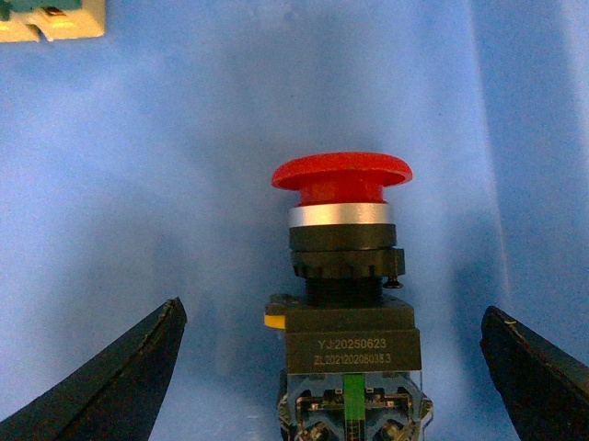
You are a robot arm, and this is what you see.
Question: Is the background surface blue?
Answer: Yes, the background surface is blue.

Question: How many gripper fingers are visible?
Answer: Two gripper fingers are visible.

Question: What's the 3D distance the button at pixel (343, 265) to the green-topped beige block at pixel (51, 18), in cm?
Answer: 12.2 cm

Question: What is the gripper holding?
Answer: The gripper isn't holding anything.

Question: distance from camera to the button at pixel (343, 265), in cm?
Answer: 8.7 cm

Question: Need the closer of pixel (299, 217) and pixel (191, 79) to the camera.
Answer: Pixel (299, 217)

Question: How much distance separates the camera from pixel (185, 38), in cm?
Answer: 12.9 cm

